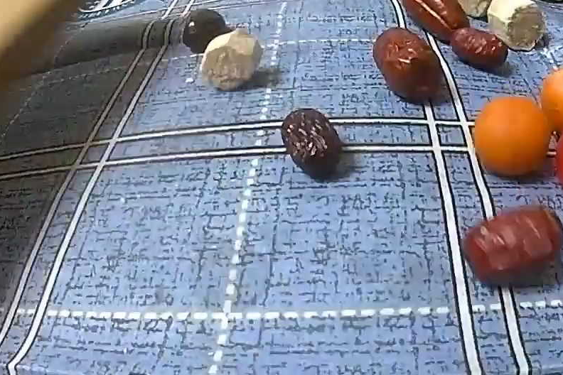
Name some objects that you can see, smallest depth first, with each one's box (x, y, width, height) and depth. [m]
- orange cherry tomato: [473, 96, 79, 81]; 0.144 m
- dark brown dried date: [281, 108, 62, 71]; 0.147 m
- dark brown dried date: [373, 28, 71, 75]; 0.166 m
- dark brown dried date: [451, 27, 57, 43]; 0.185 m
- dark brown dried date: [182, 9, 48, 44]; 0.203 m

